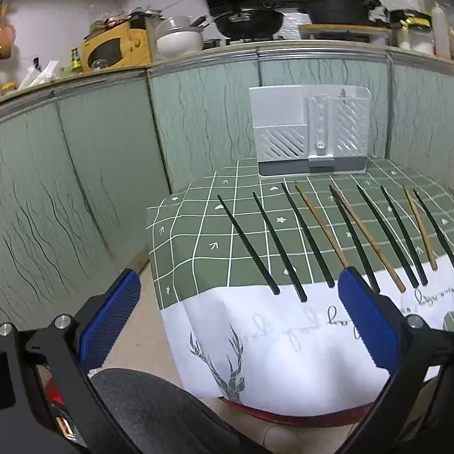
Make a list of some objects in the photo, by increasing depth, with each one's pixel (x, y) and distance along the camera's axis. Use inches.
- black chopstick: [300, 291], 9.7 in
- white bowl: [174, 45], 28.7 in
- black cooking pot: [261, 22], 31.6 in

